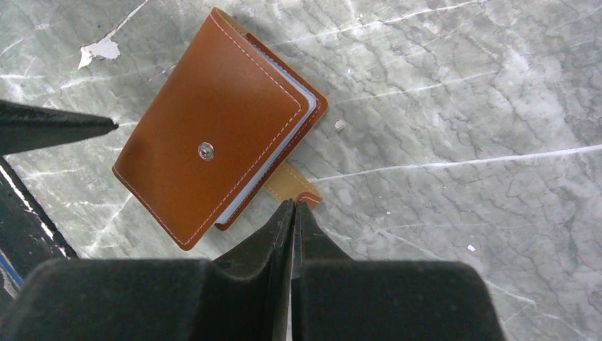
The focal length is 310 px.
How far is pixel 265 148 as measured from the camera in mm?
140

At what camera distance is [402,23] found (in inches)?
5.77

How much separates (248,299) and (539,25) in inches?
6.52

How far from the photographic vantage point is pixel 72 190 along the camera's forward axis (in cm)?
21.8

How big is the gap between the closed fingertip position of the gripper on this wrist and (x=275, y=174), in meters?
0.036

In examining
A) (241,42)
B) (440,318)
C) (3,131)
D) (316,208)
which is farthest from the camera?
(316,208)

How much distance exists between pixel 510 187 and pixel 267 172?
12.7cm

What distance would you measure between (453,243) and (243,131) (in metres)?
0.128

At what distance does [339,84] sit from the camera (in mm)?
160

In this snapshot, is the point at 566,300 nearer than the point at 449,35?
No

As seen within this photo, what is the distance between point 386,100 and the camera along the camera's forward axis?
157mm

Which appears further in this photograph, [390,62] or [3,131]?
[390,62]

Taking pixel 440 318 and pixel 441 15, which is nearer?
pixel 440 318

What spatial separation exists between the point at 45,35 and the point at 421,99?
0.229m

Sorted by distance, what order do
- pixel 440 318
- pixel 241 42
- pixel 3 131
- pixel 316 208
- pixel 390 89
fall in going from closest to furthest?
pixel 440 318 → pixel 3 131 → pixel 241 42 → pixel 390 89 → pixel 316 208

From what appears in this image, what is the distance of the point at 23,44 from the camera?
0.642 feet

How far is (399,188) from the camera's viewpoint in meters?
0.168

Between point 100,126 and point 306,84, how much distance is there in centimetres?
9.6

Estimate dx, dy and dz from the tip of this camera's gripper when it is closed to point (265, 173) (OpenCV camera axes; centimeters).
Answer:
(-1.8, -1.6, 2.4)

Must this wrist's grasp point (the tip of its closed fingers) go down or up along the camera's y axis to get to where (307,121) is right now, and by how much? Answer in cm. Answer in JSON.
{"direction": "up", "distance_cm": 4.3}

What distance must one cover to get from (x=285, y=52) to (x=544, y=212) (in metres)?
0.157

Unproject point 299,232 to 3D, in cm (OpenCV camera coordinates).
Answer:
(-0.2, 2.1, 10.0)

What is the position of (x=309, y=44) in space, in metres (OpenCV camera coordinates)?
(0.002, -0.064, 0.158)

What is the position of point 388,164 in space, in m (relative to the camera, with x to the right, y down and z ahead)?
(0.044, -0.002, 0.165)

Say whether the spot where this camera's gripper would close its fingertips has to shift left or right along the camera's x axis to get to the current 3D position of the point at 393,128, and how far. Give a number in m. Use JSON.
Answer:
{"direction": "right", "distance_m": 0.051}

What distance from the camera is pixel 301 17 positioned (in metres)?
0.156

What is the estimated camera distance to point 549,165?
149mm
